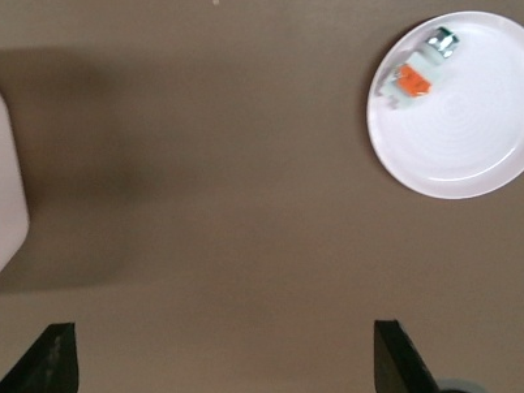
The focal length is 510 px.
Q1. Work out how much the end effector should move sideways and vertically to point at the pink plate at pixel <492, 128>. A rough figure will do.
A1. The gripper is lined up with the pink plate at pixel <492, 128> once it moves 10 inches to the right and 2 inches up.

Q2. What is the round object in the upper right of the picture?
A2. It is a pale, shallow plate.

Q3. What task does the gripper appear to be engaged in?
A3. Moving a small item to or from a plate

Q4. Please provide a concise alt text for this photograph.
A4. A gripper's view of a brown surface with a pale plate holding a small white and orange item.

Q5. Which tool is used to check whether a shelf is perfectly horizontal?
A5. A spirit level

